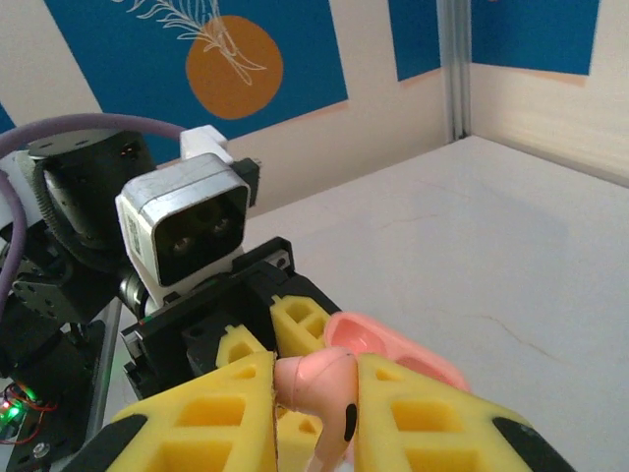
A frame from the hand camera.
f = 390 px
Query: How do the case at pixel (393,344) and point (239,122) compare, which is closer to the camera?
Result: case at pixel (393,344)
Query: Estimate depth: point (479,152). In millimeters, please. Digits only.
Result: 709
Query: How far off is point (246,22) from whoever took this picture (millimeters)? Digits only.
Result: 615
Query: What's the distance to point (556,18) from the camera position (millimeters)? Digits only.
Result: 559
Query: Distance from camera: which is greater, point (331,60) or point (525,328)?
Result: point (331,60)
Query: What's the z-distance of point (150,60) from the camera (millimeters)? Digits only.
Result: 594
